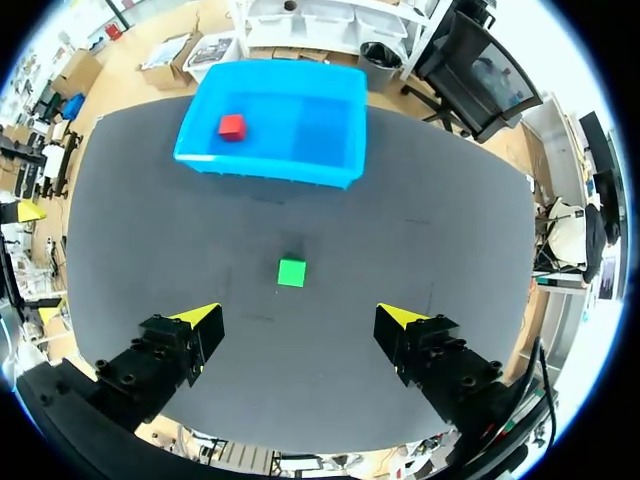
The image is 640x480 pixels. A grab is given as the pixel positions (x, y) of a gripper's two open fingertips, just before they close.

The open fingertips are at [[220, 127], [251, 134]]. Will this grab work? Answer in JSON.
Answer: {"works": true}

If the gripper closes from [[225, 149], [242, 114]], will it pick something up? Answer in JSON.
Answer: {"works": true}

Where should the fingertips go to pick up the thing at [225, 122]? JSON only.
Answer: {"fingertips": [[224, 152], [227, 114]]}

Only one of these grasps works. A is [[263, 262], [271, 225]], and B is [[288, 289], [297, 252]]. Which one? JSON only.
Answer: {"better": "B", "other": "misses"}

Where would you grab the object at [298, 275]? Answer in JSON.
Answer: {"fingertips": [[272, 268], [312, 273]]}

